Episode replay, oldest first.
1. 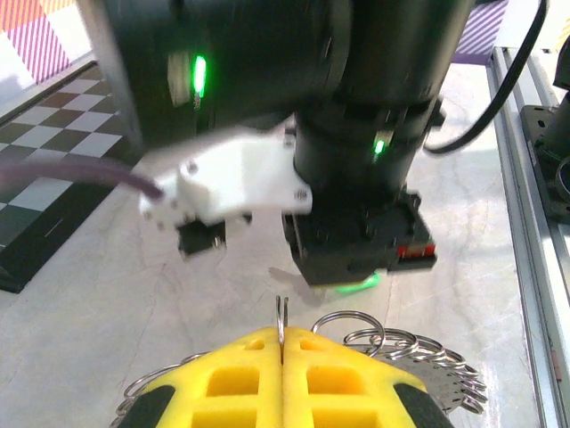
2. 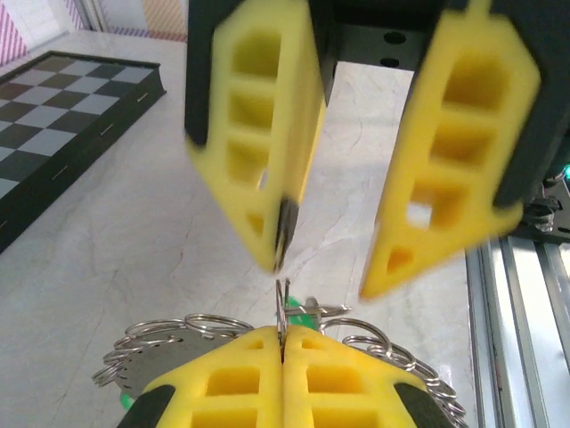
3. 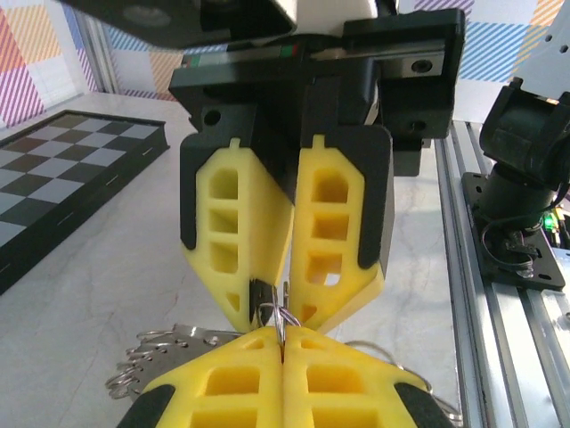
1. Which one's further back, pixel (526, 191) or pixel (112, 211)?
pixel (112, 211)
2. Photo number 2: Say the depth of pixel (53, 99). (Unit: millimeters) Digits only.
409
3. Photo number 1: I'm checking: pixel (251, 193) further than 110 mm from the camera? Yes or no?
yes
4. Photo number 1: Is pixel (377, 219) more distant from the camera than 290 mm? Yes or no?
no
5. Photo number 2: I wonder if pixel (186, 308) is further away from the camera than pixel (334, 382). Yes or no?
yes
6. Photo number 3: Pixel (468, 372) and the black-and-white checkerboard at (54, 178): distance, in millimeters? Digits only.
447
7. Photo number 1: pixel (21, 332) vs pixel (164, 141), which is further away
pixel (21, 332)
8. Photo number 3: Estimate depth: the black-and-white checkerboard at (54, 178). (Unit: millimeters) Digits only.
393
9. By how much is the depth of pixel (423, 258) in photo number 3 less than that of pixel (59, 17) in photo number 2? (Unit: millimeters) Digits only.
320
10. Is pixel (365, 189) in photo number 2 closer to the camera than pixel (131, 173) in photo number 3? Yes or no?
yes
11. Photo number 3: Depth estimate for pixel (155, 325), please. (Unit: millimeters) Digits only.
289
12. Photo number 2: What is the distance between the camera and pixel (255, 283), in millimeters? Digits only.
283
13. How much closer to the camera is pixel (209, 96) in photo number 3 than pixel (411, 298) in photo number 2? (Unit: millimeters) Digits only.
153
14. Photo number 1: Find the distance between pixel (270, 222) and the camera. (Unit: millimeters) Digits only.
329
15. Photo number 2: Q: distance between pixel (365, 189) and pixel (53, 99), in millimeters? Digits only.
375
